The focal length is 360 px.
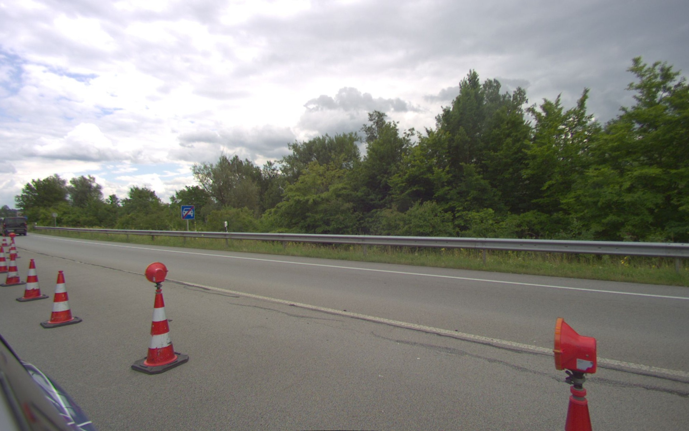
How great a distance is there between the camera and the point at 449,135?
17043 millimetres

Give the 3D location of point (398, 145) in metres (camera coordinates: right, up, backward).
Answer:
(3.27, 3.68, -19.75)

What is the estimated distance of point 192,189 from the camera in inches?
1896

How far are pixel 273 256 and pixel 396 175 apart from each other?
9878 millimetres

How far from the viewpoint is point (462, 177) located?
1823cm

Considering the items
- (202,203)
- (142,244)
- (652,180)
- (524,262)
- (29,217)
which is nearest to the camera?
(524,262)

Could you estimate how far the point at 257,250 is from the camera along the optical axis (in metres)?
15.0

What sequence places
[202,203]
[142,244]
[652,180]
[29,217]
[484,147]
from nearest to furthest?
1. [652,180]
2. [484,147]
3. [142,244]
4. [202,203]
5. [29,217]

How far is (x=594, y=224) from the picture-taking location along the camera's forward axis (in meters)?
12.6

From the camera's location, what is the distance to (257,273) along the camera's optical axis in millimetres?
9599

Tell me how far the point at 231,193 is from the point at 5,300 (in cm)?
4207

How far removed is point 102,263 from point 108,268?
1.65 metres

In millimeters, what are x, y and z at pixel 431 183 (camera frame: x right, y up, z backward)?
(4537, 1469, -17661)

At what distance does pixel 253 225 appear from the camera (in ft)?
72.0

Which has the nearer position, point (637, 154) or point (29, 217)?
point (637, 154)

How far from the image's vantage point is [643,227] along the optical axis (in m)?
13.0

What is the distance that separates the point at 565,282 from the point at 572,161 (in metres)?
8.25

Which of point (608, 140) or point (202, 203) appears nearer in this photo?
point (608, 140)

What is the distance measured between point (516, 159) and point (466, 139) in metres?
2.41

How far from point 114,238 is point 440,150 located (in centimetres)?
2312

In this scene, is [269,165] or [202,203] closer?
[202,203]

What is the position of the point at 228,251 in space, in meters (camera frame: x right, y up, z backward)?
(-4.89, -1.62, -15.88)

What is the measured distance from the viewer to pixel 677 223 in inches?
442
